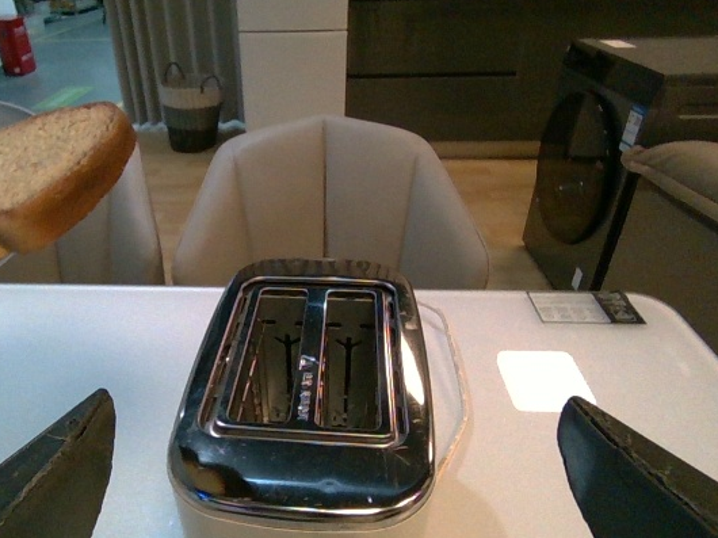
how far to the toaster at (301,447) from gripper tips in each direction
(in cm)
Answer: Left 0.3 cm, down 15.1 cm, forward 13.5 cm.
